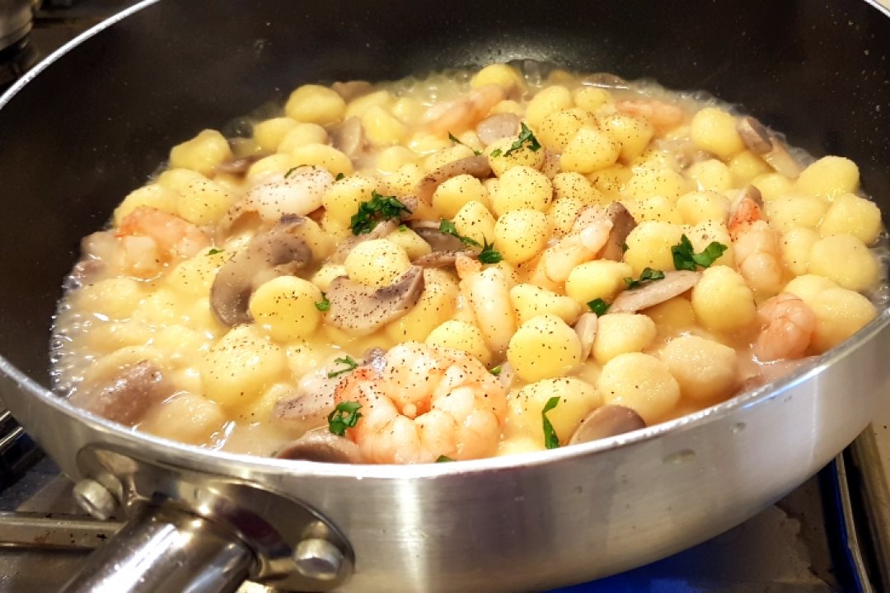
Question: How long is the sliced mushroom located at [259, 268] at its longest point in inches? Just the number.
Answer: 1.6

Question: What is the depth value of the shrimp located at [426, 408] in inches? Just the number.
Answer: 12.6

